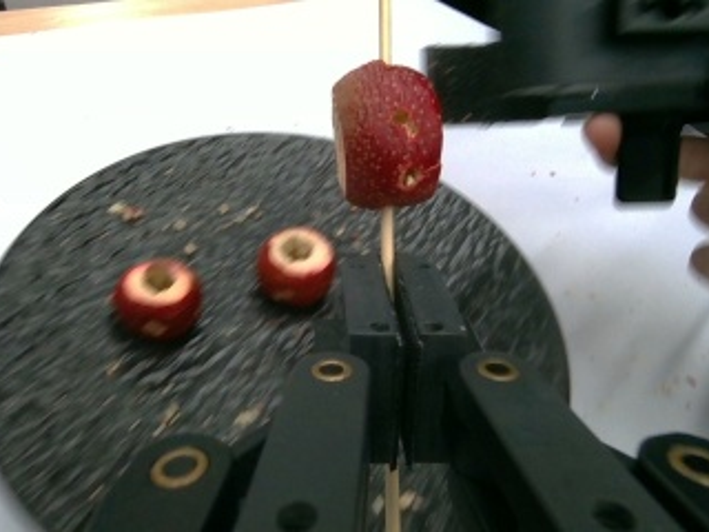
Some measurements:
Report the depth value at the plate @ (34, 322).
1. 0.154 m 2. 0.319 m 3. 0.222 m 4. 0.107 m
1
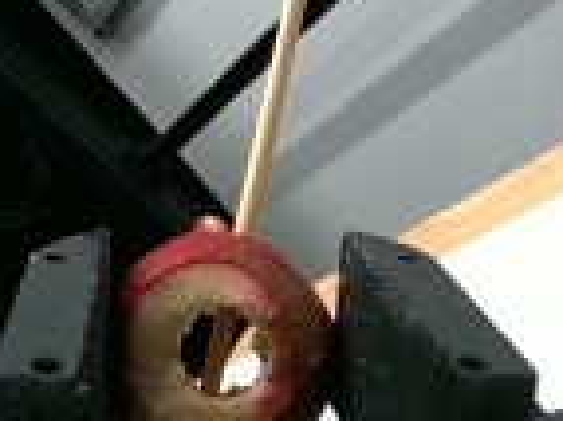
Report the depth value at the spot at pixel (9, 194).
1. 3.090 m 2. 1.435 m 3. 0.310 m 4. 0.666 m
2
